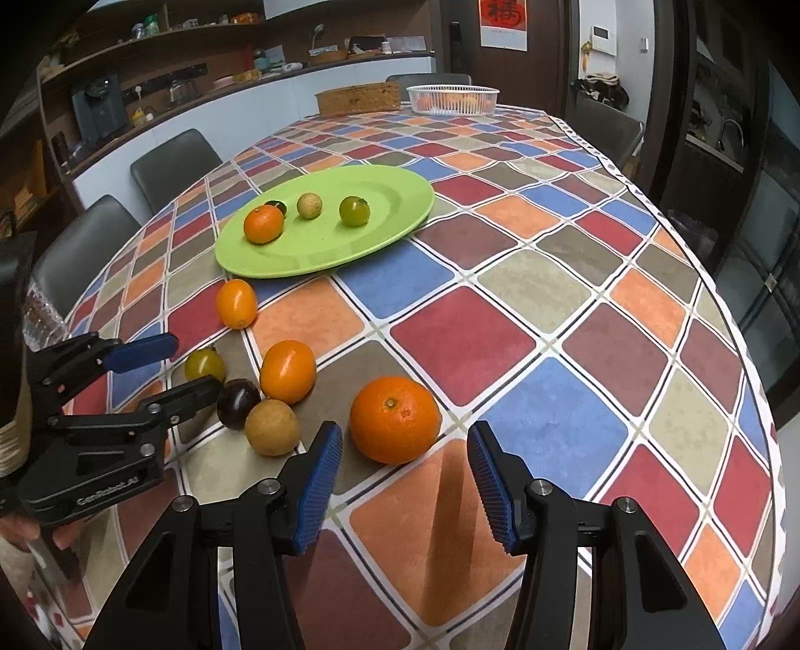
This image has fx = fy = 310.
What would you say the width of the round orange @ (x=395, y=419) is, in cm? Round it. Edge to edge, the round orange @ (x=395, y=419) spans 4 cm.
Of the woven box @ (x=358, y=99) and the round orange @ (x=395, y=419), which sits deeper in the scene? Out of the woven box @ (x=358, y=99) and the round orange @ (x=395, y=419), the one further from the camera is the woven box.
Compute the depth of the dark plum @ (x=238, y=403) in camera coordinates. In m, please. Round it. In this image, the depth of the dark plum @ (x=238, y=403) is roughly 0.14 m.
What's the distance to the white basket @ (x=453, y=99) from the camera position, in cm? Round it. The z-distance from the camera to the white basket @ (x=453, y=99) is 59 cm.
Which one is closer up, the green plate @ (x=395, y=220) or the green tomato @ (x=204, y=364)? Between the green tomato @ (x=204, y=364) and the green plate @ (x=395, y=220), the nearer to the camera turns out to be the green tomato.
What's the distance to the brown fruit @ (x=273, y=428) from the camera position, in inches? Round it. The estimated depth of the brown fruit @ (x=273, y=428) from the camera is 5 in.
